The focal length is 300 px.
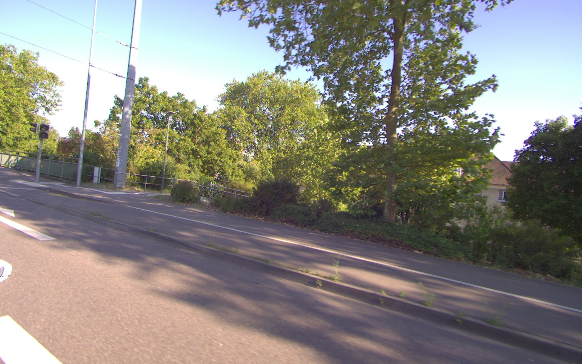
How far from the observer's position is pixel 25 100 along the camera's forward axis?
34.1m

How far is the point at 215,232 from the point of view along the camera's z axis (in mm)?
7498

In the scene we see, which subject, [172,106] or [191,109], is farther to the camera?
[191,109]

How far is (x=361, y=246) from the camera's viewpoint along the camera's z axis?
302 inches

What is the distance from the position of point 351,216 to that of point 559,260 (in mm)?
5071

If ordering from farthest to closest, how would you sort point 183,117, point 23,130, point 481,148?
point 23,130 → point 183,117 → point 481,148

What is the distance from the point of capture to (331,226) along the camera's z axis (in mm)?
9061

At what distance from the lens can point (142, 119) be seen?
80.6 feet

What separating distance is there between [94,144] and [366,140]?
15.7m

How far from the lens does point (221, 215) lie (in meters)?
10.4

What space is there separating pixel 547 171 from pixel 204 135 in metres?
30.8

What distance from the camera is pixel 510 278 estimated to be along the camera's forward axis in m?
6.22

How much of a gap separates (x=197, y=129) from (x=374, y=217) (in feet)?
75.5

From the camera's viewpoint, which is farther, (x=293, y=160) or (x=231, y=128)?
(x=231, y=128)

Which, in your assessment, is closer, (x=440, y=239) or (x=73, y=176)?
(x=440, y=239)

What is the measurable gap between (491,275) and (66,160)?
24.8 metres

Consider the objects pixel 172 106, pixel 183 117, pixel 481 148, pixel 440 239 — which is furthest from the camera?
pixel 183 117

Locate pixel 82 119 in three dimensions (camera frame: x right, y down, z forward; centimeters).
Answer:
(-1144, -369, 1634)

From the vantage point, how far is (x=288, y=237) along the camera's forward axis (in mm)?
7866

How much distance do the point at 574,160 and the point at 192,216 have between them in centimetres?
3566

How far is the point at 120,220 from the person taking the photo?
7922 mm

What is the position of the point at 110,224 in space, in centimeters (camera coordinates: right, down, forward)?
(-462, 83, 758)

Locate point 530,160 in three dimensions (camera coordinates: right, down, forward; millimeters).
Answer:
(21774, -2565, 27367)
